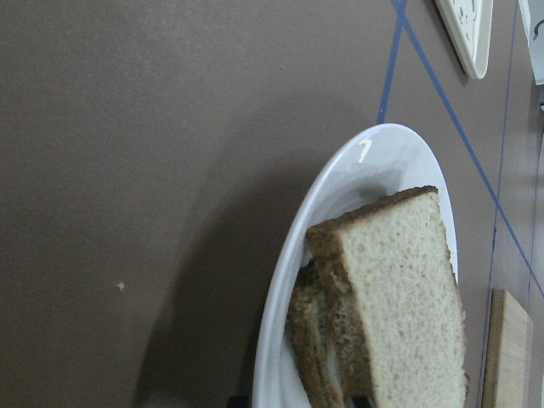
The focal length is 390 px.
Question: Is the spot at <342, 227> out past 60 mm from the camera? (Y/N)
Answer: Y

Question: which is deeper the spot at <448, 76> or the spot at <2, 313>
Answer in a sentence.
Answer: The spot at <448, 76> lies farther out.

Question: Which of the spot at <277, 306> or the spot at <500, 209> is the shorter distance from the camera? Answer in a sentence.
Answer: That's the spot at <277, 306>.

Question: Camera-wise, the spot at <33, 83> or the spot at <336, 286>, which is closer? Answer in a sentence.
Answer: The spot at <33, 83> is closest.

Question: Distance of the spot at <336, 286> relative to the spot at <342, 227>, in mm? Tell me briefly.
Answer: Close to 24 mm.

